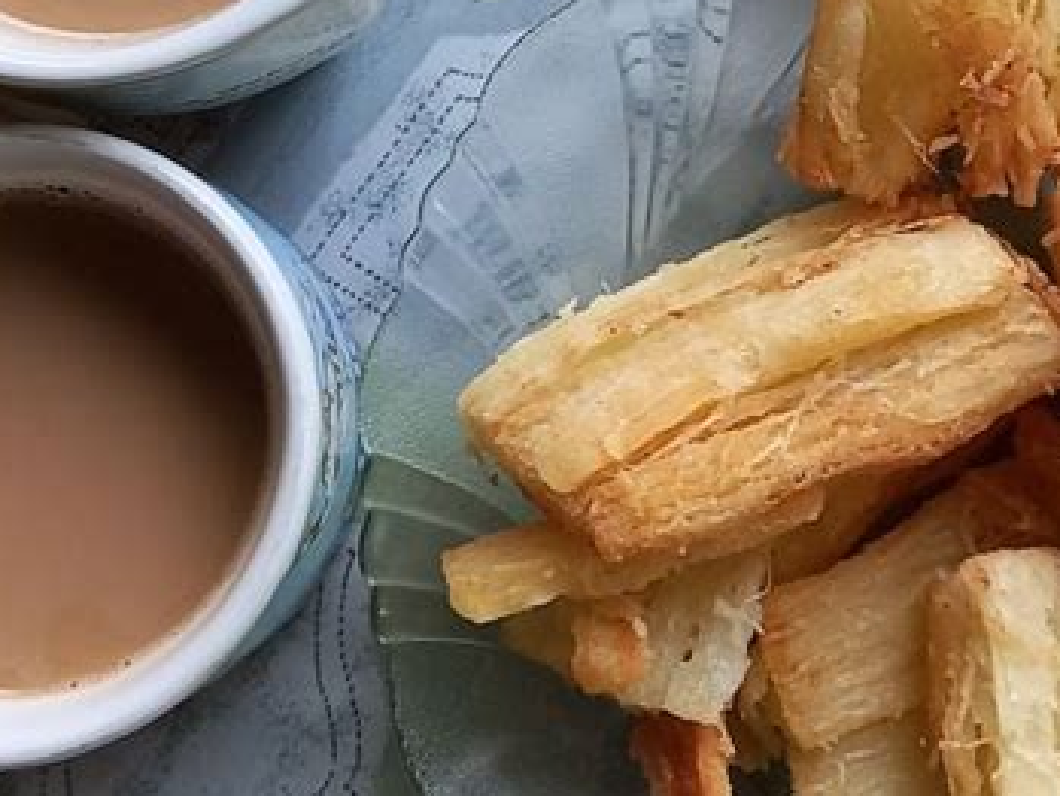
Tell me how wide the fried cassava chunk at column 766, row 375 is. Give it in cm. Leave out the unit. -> 4.6
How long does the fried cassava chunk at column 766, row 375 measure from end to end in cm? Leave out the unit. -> 9.8
